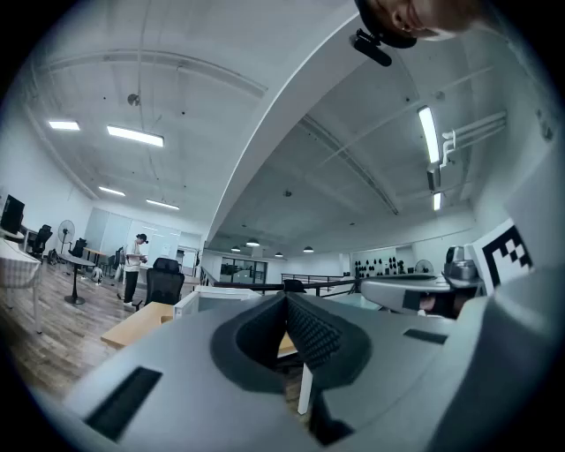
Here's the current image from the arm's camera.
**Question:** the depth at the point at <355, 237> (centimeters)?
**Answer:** 476.2

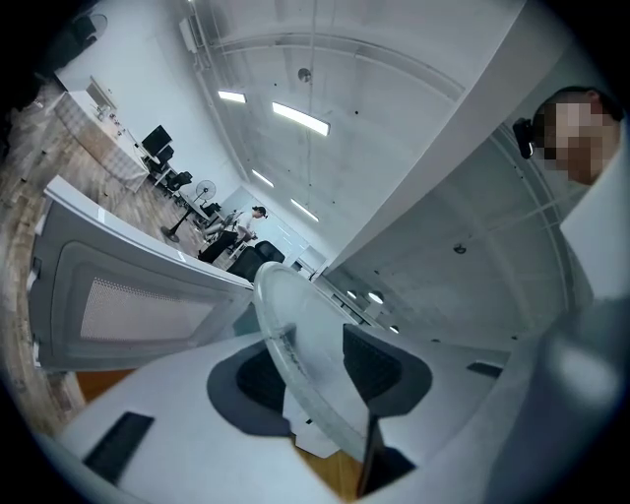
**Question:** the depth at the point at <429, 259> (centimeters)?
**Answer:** 240.3

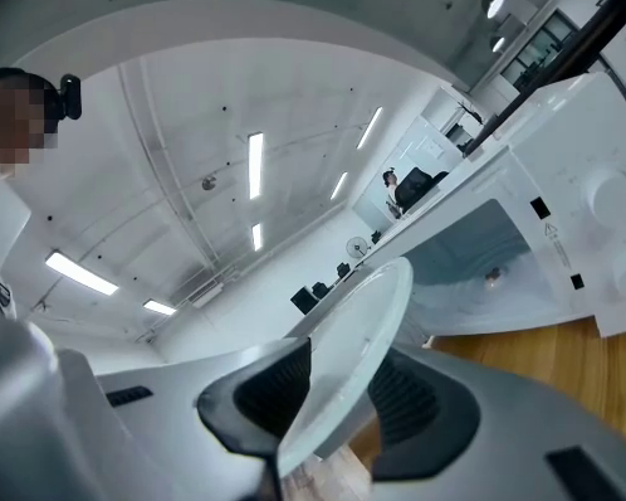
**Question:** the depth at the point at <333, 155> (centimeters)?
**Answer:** 396.9

